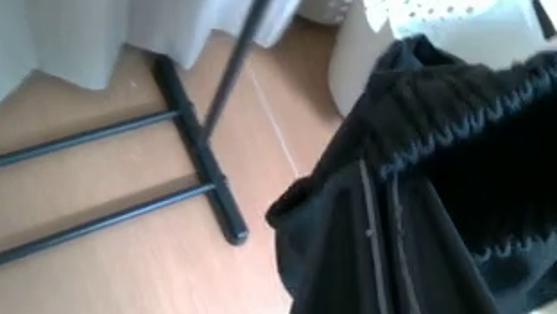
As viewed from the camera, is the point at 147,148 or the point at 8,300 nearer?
the point at 8,300

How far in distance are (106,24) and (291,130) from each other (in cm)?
43.7

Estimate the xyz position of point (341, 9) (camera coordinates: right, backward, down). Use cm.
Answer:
(14.3, -132.7, -32.6)

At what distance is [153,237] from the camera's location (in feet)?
3.541

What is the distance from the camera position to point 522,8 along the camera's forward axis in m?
1.229

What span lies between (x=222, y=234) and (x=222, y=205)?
2.15 inches

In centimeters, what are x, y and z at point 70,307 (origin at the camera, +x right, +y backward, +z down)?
(-34.5, -99.1, 25.3)

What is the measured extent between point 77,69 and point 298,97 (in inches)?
17.92

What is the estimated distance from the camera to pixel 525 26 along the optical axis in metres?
1.225

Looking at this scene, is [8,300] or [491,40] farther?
[491,40]

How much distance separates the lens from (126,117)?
1156mm

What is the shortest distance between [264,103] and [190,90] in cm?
15.5

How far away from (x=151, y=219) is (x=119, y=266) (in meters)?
0.103

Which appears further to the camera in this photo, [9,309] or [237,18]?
[237,18]

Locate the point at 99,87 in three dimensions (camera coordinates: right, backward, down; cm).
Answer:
(-32.8, -113.2, -12.7)

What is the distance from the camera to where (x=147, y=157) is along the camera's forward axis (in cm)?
113.9

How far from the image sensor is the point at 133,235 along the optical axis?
1.070 m

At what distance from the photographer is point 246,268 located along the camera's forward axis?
1102 millimetres

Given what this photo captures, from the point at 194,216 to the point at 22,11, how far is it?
17.25 inches

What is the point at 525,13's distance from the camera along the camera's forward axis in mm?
1228

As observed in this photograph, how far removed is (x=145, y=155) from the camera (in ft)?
3.733
